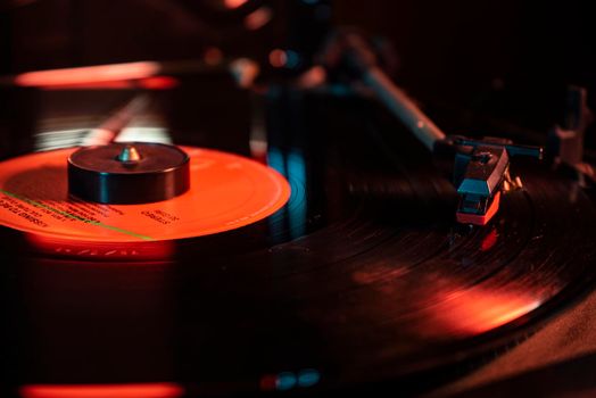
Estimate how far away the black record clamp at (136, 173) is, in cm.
46.7
